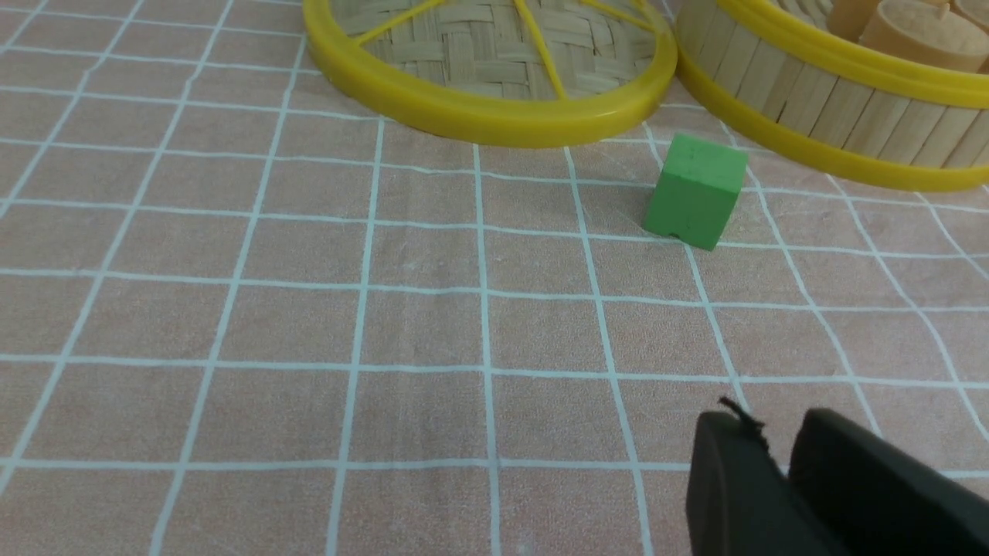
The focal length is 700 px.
Camera-to-green cube range? Answer: 11.8 inches
need width of the green cube Answer: 1.3 inches
Give the depth of the lid relative to the camera. Answer: 13.3 inches
What is the direct line distance between the lid at x=494, y=124 and the green cube at x=695, y=190? Answer: 4.0 inches
